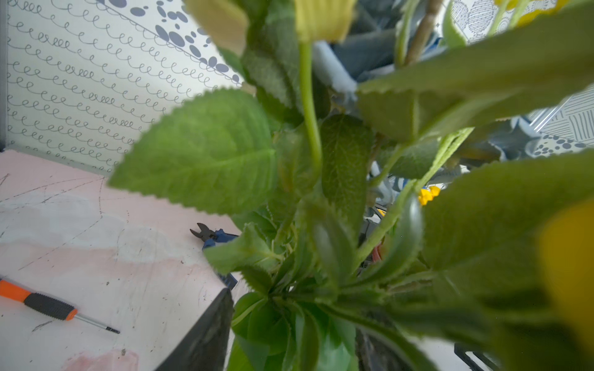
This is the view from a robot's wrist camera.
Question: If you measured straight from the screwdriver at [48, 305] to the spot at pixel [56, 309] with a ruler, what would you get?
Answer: approx 0.8 cm

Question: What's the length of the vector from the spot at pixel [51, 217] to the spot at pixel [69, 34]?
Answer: Around 26.5 cm.

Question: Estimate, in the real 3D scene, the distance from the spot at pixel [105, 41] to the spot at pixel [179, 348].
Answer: That's roughly 46.5 cm.

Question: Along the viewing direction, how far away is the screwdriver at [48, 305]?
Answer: I'd estimate 22.1 cm.

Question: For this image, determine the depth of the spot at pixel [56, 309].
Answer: It's roughly 22.2 cm from the lens.

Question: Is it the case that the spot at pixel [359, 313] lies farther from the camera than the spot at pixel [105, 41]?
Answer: nope

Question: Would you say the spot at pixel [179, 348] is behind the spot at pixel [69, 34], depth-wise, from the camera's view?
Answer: nope

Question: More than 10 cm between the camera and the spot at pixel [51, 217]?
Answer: yep

